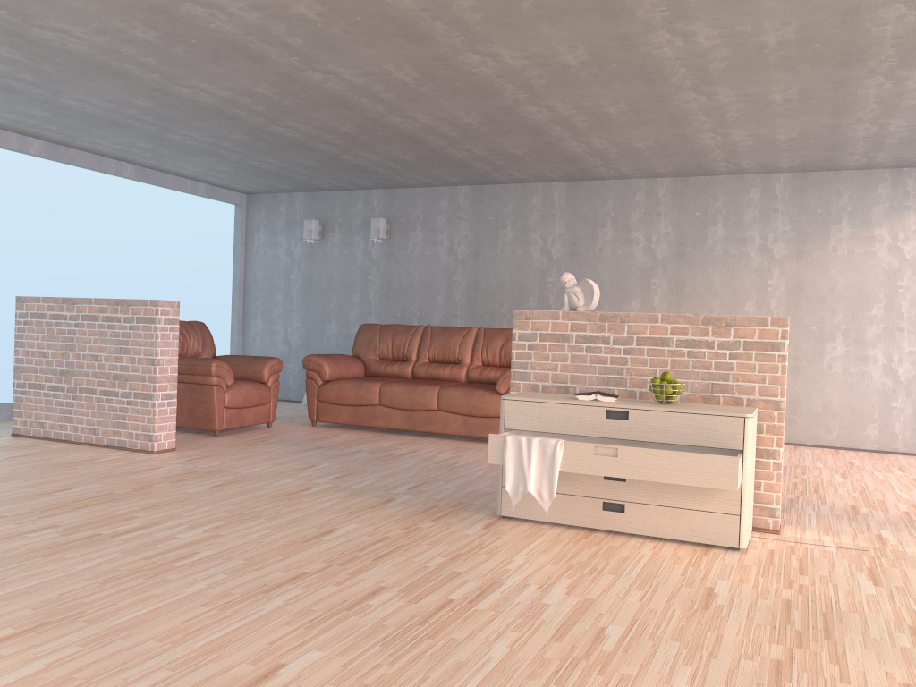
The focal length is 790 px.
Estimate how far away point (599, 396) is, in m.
3.905
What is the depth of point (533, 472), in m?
3.615
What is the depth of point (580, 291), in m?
4.282
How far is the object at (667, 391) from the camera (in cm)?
385.0
